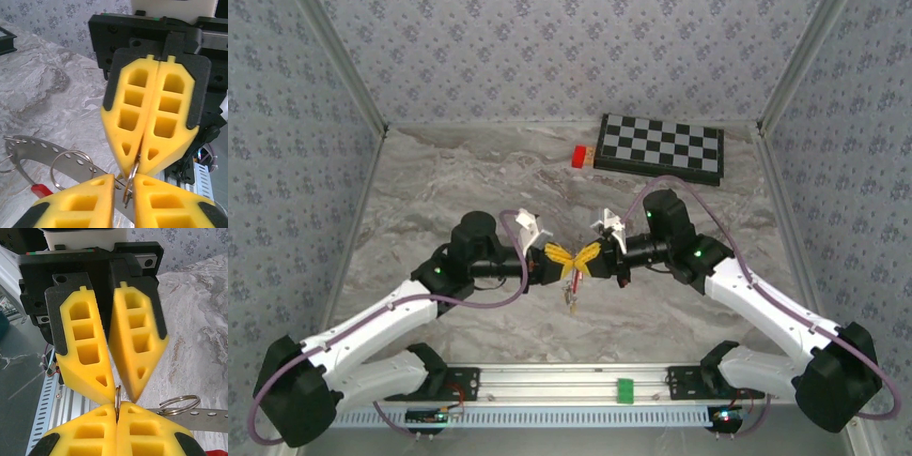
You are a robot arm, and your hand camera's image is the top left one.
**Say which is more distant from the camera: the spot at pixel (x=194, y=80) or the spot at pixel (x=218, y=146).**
The spot at pixel (x=218, y=146) is the more distant one.

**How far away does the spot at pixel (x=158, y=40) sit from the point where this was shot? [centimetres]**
It's 11.3cm away.

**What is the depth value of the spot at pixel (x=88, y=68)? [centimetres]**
Looks like 60.2cm.

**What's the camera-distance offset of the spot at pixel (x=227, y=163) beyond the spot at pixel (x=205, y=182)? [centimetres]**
By about 6.8cm.

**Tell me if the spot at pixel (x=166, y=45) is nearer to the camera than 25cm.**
Yes

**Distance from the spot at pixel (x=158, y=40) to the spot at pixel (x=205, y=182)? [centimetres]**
That's roughly 41.4cm.

